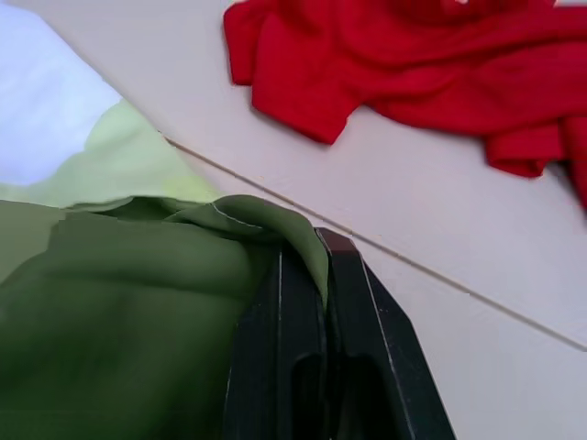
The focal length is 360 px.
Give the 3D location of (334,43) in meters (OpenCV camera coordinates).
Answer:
(0.028, -0.110, 0.226)

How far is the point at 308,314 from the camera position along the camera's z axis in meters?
0.063

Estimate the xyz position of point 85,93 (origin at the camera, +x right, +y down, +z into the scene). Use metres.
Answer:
(-0.096, -0.059, 0.170)

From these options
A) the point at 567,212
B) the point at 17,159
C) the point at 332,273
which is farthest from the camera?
the point at 567,212

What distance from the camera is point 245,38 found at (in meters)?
0.221

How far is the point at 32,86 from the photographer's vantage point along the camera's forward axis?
0.174m

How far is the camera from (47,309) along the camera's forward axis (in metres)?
0.076

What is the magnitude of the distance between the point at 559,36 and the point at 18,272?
1.037ft

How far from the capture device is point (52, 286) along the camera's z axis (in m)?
0.079

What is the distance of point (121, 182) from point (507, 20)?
267 mm

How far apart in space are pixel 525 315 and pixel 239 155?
0.151 meters

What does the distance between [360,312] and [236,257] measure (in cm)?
3.9

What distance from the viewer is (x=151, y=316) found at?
8.2 centimetres

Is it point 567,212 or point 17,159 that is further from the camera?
point 567,212

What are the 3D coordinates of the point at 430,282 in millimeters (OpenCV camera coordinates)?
(62, 28, 159)

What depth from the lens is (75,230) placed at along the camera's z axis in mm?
96

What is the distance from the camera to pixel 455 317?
151mm

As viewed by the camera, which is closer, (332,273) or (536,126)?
(332,273)

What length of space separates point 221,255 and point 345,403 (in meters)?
0.046

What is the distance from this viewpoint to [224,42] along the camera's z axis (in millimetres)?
239

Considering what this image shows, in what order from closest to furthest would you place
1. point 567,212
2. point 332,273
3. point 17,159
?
point 332,273 < point 17,159 < point 567,212

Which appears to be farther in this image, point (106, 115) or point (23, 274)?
point (106, 115)

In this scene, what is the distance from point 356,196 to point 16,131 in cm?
15.4
